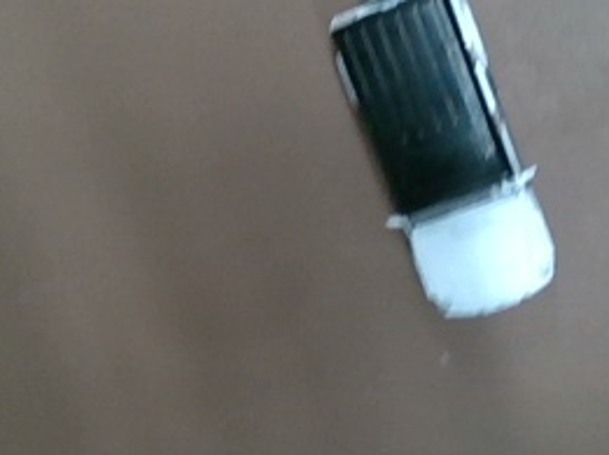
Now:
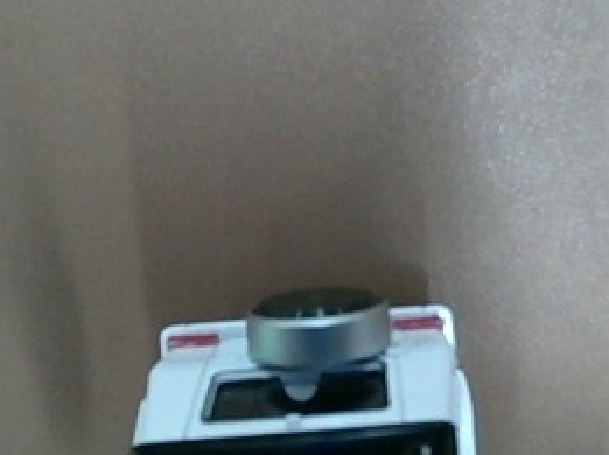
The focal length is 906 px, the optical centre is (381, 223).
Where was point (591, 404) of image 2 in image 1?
[538, 12]
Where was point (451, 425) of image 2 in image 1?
out of view
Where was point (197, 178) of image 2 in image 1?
out of view
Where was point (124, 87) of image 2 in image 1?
out of view
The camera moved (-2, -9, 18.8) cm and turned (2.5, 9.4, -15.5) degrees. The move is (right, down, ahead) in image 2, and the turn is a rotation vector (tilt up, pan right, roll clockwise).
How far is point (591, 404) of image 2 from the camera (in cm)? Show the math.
Match in image 1: (538, 12)
Lens distortion: small
Corrected for the turn = (538, 12) rotated by (-2.5, -9.4, 15.5) degrees = (433, 85)
Disparity in y = 85 - 404 = -319 px
Pixels from centre = 85 - 223 = -138 px
Depth = (focal length * move down - pixels from centre * move ahead) / disparity = (906 * (-9) - (-138) * 18.8) / (-319) = (-8154 - (-2594.4)) / (-319) = -5559.6 / (-319) = 17.4 cm
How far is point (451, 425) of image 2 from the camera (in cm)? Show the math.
Match in image 1: out of view, so can't triangulate
Depth by eye ≈ 12.0 cm
